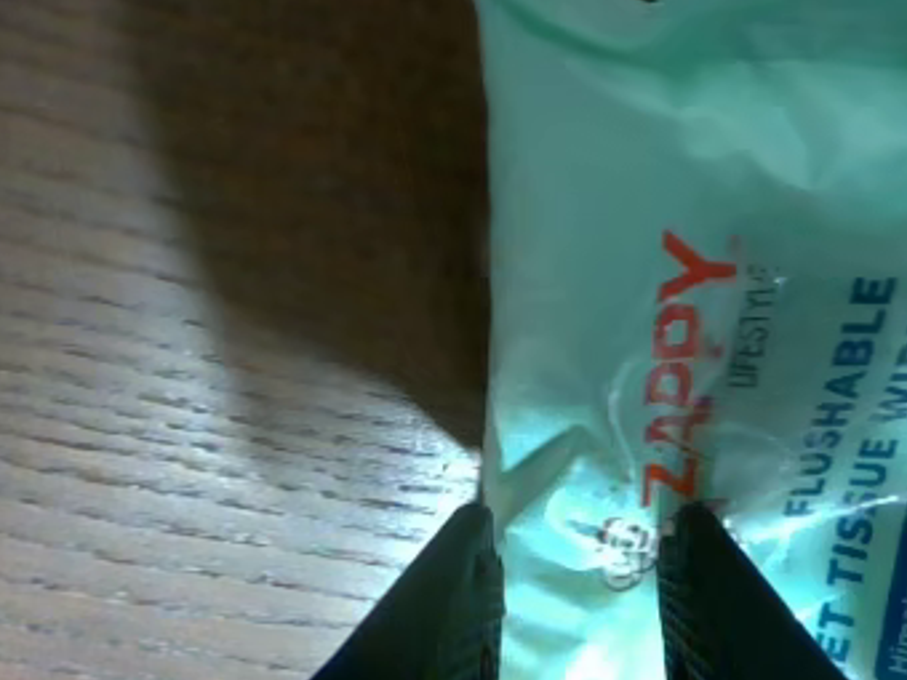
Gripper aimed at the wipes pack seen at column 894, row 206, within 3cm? no
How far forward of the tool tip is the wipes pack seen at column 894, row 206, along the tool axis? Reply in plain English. Ignoring sideways offset, the wipes pack seen at column 894, row 206 is ahead of the fingertips along the gripper's pointing direction by 6mm.
